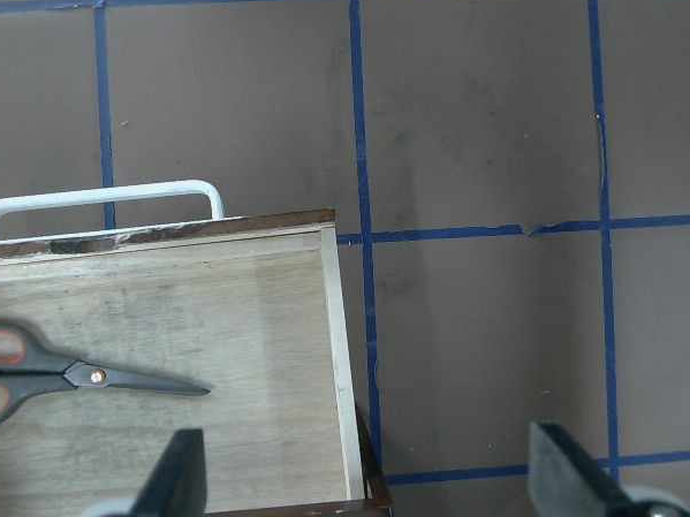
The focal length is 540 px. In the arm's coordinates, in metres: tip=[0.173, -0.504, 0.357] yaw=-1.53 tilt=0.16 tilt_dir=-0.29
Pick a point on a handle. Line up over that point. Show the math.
Handle: pixel (2, 206)
Going straight down, the gripper lands at: (330, 342)
Offset right in the image ~ -0.219 m
Offset up in the image ~ 0.096 m
Image right, in the arm's axes = (cos(yaw), sin(yaw)) = (cos(-1.53), sin(-1.53)) = (0.041, -0.999)
Image up, in the arm's axes = (-sin(yaw), cos(yaw)) = (0.999, 0.041)
Move = offset right * image right + offset up * image up = -0.219 * (0.041, -0.999) + 0.096 * (0.999, 0.041) = (0.087, 0.223) m
New position = tip + move = (0.173, -0.504) + (0.087, 0.223) = (0.260, -0.281) m
Length of the move = sqrt(0.087**2 + 0.223**2) = 0.239 m
Lined up before the move (within 0.02 m)? 0.239 >= 0.02, so no
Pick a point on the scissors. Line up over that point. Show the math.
Scissors: pixel (15, 367)
Going straight down, the gripper lands at: (330, 342)
Offset right in the image ~ -0.224 m
Offset up in the image ~ -0.017 m
Image right, in the arm's axes = (cos(yaw), sin(yaw)) = (cos(-1.53), sin(-1.53)) = (0.041, -0.999)
Image up, in the arm's axes = (-sin(yaw), cos(yaw)) = (0.999, 0.041)
Move = offset right * image right + offset up * image up = -0.224 * (0.041, -0.999) + (-0.017) * (0.999, 0.041) = (-0.026, 0.223) m
New position = tip + move = (0.173, -0.504) + (-0.026, 0.223) = (0.147, -0.281) m
Length of the move = sqrt((-0.026)**2 + 0.223**2) = 0.225 m
Lined up before the move (within 0.02 m)? 0.225 >= 0.02, so no
